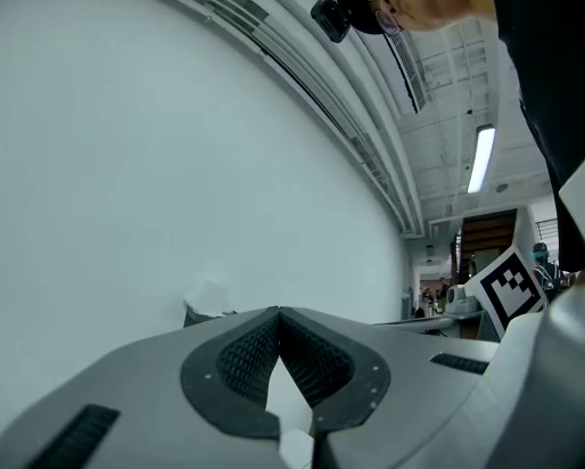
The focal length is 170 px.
Question: Could you estimate how much farther point (239, 110) is from the camera than point (211, 274)? A rough figure will do.
Answer: 17 cm

Question: Find the distance between the roll at (211, 298) and the camera. A rough figure will do.
Answer: 50 cm

Question: From the camera, how far is point (172, 313)? A rough figure will do.
Answer: 43 cm

Question: which one closer to camera, point (132, 138) or point (291, 95)?
Answer: Point (132, 138)

Question: Say the depth of point (422, 235). A rough figure will do.
Answer: 337 cm

